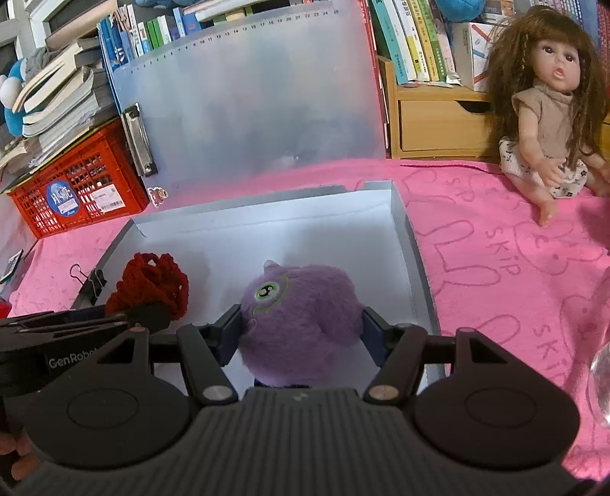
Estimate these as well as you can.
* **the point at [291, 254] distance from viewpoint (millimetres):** 245
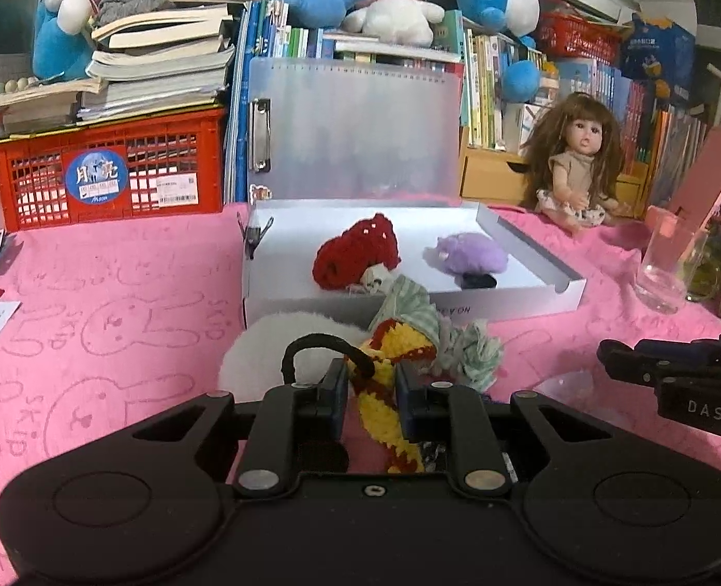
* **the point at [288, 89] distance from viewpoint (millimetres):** 464
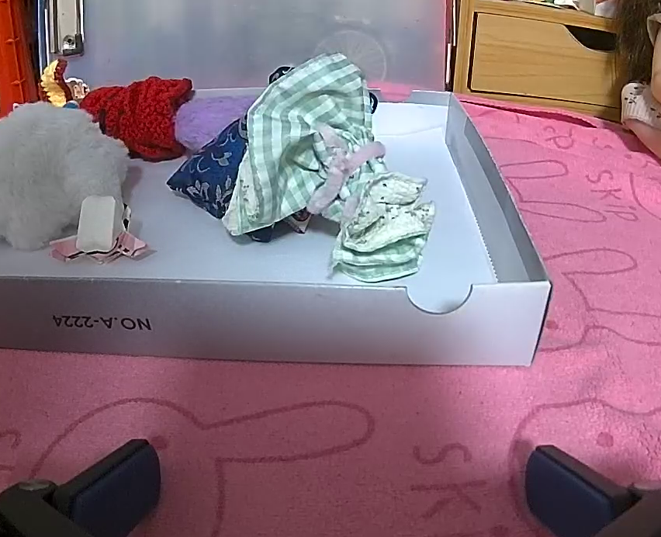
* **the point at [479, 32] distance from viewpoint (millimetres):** 448
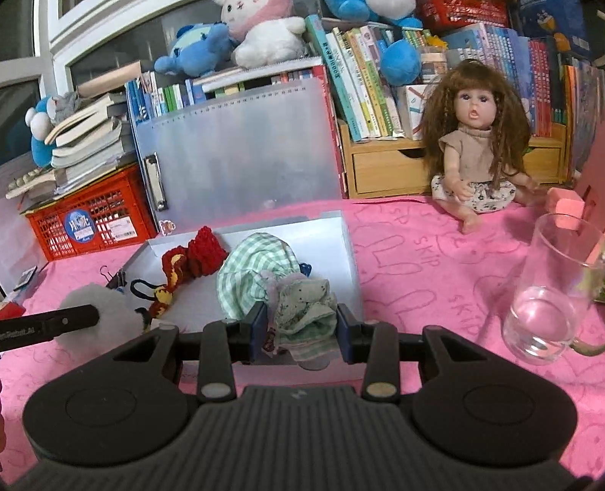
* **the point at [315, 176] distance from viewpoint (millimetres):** 445
